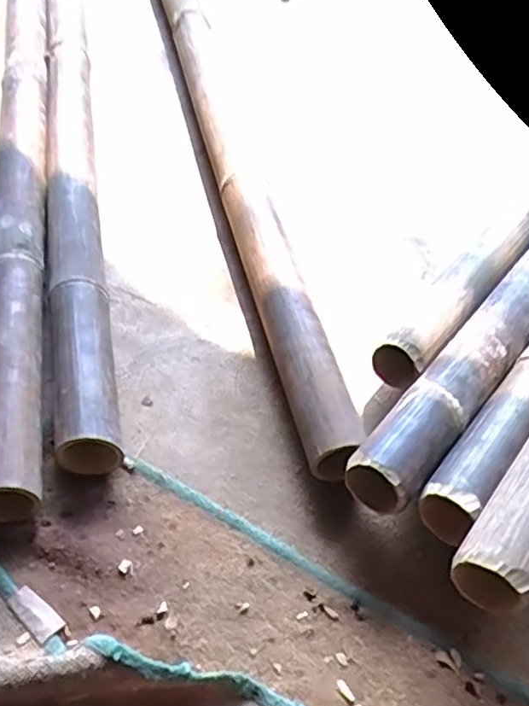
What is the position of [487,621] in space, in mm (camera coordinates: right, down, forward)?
(199, 239, 551)

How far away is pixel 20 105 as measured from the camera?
0.934 metres

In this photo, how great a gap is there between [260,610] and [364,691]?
0.360ft

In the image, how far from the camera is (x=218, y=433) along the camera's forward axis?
675 mm

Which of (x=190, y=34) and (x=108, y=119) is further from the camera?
(x=190, y=34)

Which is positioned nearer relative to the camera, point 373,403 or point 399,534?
point 399,534

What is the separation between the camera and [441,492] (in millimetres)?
541

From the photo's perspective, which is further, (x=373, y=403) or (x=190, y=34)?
(x=190, y=34)

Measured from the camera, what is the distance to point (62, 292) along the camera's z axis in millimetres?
709

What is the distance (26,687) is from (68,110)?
0.774m

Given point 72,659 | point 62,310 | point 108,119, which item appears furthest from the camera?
point 108,119

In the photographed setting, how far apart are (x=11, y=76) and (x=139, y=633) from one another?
0.796 m

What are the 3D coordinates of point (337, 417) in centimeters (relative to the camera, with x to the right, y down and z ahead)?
(7.0, 6.4, 62.0)

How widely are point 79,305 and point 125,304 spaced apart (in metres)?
0.100

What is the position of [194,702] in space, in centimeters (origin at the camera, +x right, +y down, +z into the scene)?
(-5.5, 27.4, 48.3)

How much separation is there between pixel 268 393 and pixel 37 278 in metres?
0.281

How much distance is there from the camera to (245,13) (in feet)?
4.235

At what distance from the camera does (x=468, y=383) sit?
62.6cm

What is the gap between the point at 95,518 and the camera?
59.2 centimetres

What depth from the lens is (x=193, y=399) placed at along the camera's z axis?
705 mm

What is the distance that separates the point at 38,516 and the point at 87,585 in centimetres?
7.9

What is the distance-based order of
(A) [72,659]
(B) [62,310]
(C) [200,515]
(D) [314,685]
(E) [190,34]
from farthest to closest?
(E) [190,34] > (B) [62,310] > (C) [200,515] > (D) [314,685] > (A) [72,659]

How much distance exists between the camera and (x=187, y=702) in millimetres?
481
